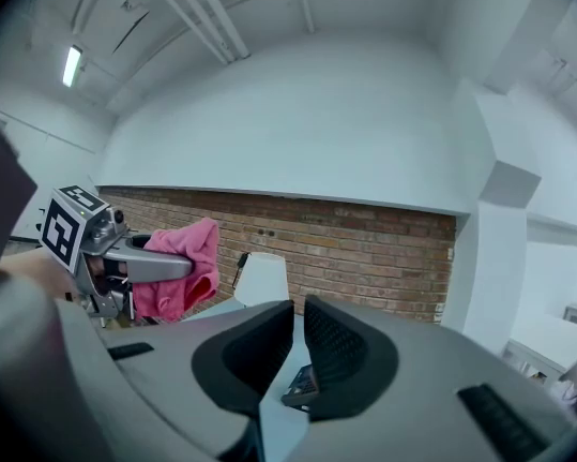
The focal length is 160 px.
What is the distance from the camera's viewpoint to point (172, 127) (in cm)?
116.6

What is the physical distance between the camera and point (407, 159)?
595 millimetres

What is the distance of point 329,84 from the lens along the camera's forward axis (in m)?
0.72

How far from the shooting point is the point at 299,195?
0.78 metres

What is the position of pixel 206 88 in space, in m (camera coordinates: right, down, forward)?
(-0.787, -1.261, 1.069)

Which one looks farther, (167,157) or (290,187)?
(167,157)

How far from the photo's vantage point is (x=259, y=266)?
1.824 ft

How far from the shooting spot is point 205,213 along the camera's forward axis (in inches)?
43.54

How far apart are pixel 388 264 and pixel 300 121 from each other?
2.949ft

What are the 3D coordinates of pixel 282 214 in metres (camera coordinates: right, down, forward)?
(-0.038, -0.092, 0.922)

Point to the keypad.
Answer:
(300,381)

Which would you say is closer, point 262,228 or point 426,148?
point 426,148

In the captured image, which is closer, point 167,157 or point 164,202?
point 167,157

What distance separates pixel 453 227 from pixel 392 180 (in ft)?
1.51

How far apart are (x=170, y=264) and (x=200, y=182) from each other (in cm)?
97.9

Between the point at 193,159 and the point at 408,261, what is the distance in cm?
149.5

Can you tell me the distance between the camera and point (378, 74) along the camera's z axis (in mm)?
620

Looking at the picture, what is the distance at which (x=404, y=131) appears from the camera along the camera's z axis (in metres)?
0.59
